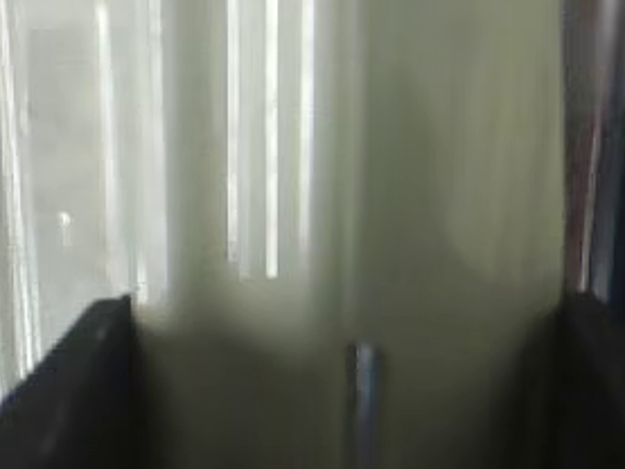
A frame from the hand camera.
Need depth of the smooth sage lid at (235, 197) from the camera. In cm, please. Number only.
9.7
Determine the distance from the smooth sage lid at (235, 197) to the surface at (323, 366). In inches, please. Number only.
0.6
